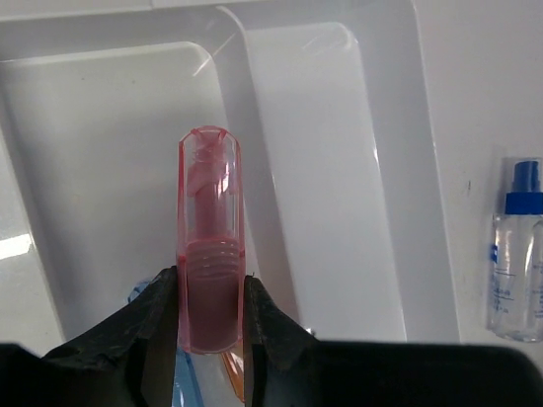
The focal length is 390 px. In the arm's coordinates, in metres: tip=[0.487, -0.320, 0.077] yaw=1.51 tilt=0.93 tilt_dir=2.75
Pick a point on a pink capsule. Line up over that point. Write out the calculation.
Pink capsule: at (209, 266)
Where the gripper would land: (211, 283)
Offset right in the image: about -0.007 m
Offset up in the image: about 0.008 m
Image right, in the arm's axes = (cos(yaw), sin(yaw)) = (cos(1.51), sin(1.51)) = (0.061, 0.998)
Image up, in the arm's axes = (-sin(yaw), cos(yaw)) = (-0.998, 0.061)
Move = offset right * image right + offset up * image up = -0.007 * (0.061, 0.998) + 0.008 * (-0.998, 0.061) = (-0.008, -0.006) m
New position = tip + move = (0.487, -0.320) + (-0.008, -0.006) = (0.479, -0.326) m
Distance to move = sqrt((-0.008)^2 + (-0.006)^2) = 0.010 m
Lined up before the move (within 0.02 m)? 0.010 < 0.02, so yes
